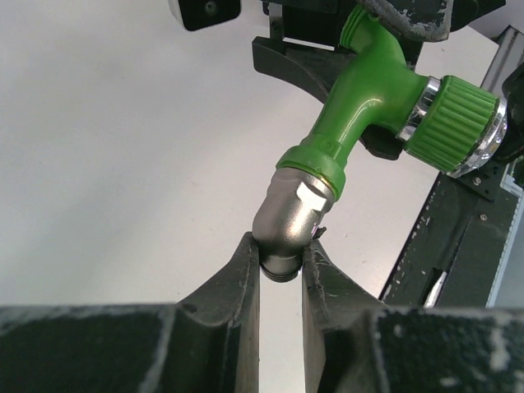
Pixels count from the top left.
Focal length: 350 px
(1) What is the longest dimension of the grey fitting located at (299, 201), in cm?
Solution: 3.8 centimetres
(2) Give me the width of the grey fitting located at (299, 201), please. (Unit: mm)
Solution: 22 millimetres
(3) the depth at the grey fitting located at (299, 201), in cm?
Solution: 12.5 centimetres
